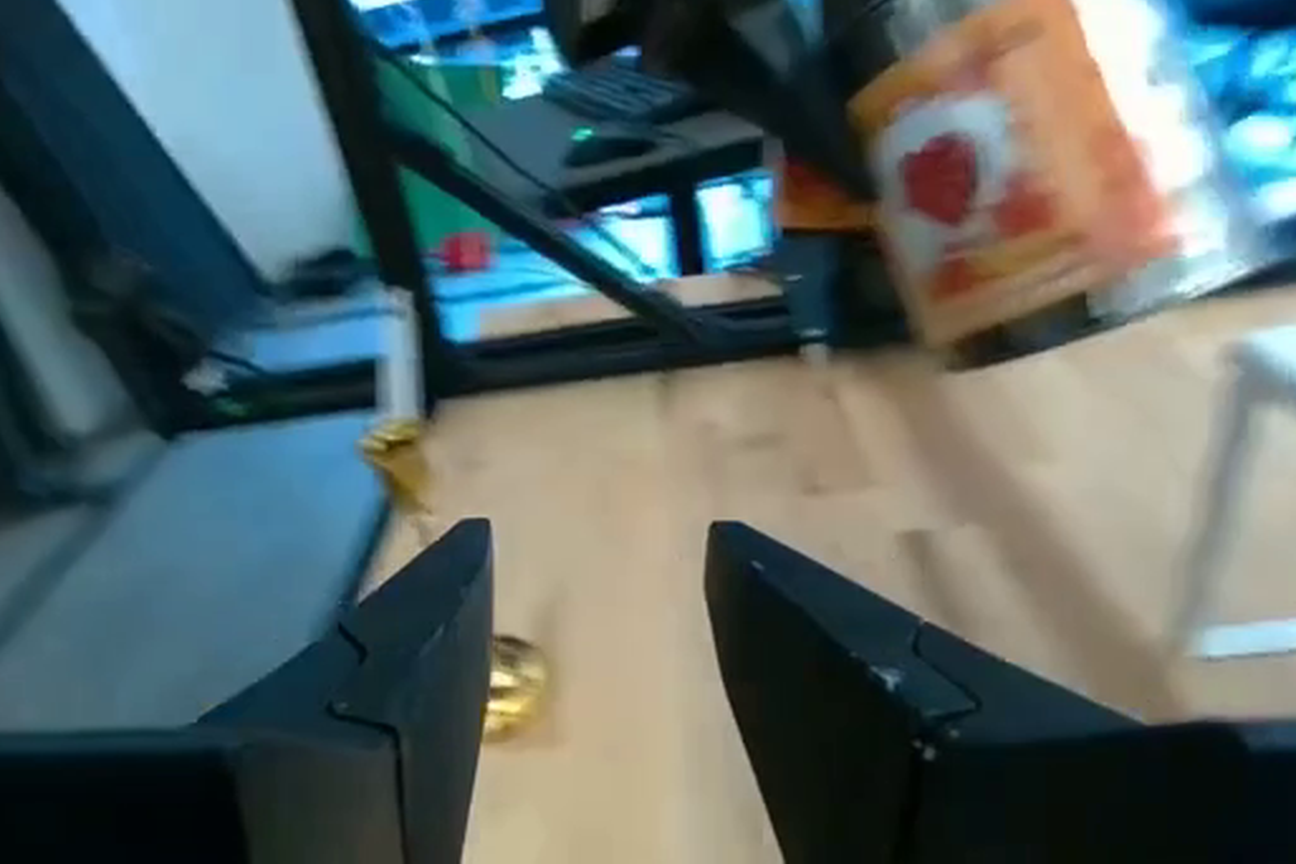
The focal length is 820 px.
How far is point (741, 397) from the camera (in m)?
0.617
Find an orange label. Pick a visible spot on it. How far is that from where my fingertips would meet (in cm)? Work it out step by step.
Where the fingertips would meet: at (615, 548), depth ≈ 10.9 cm
Orange label: at (1021, 216), depth ≈ 18.3 cm
Ahead = object depth - fingertip depth = 18.3 - 10.9 = 7.4 cm
Right of the fingertips ≈ 9.9 cm
Down from the fingertips ≈ -6.2 cm
Straight-line distance = sqrt(ahead^2 + right^2 + down^2) = sqrt(7.4^2 + 9.9^2 + (-6.2)^2) = 13.8 cm
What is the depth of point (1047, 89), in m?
0.178
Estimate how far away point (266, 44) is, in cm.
309.9
